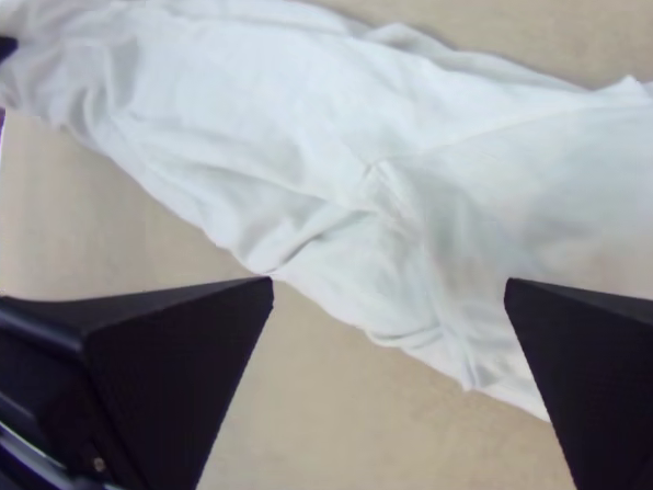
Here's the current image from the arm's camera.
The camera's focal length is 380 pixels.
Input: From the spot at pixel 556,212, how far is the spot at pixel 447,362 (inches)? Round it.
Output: 3
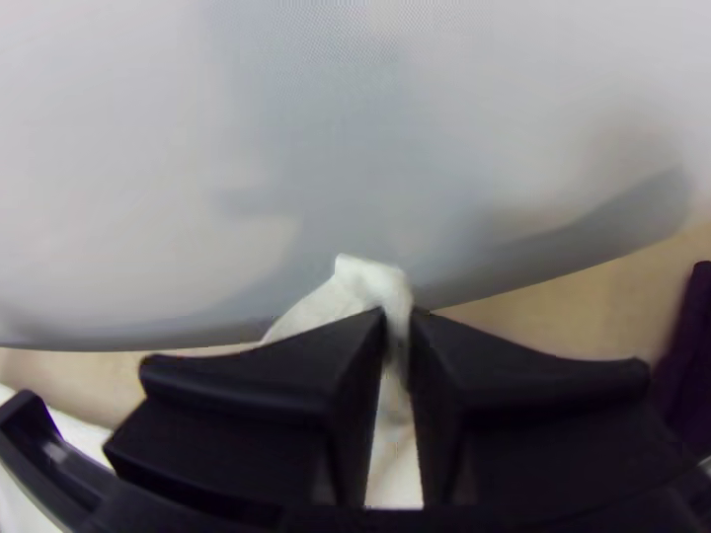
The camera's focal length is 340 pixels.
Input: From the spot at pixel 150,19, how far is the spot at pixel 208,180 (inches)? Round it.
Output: 4
